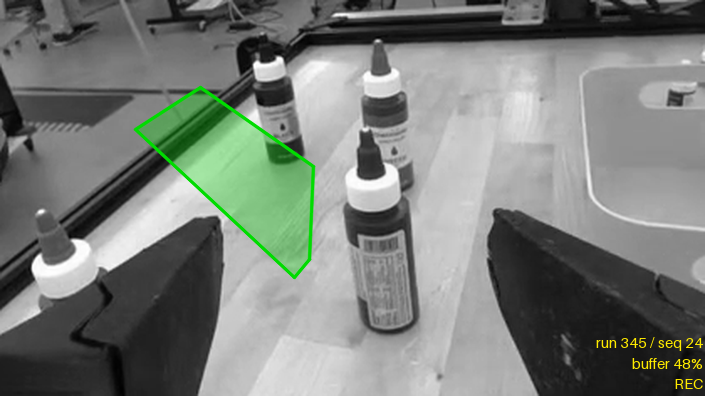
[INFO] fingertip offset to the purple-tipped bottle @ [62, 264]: Left 123 mm; down 90 mm; forward 120 mm.
